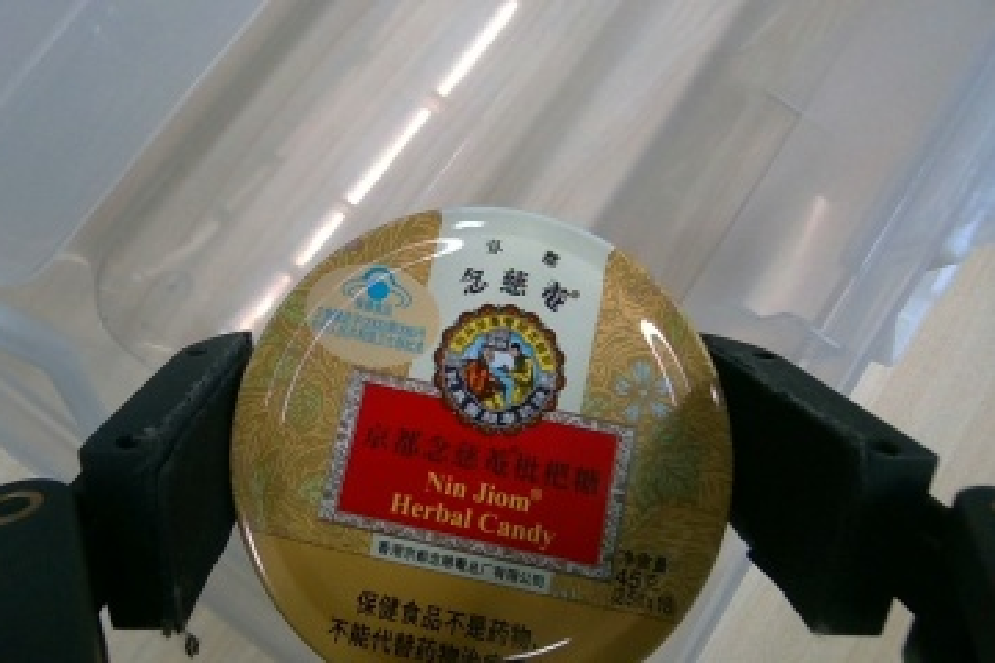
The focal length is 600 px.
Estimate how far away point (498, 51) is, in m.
0.227
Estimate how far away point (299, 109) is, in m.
0.222
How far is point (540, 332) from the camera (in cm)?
7.7
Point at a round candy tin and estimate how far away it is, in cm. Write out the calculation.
Location: (485, 443)
Endpoints: (236, 433), (728, 433)
Size in the image = 728 - 236 = 492 px
Physical size ≈ 6.3 cm
Depth = focal length · physical size / size in the image = 600 · 6.3 / 492 = 7.7 cm
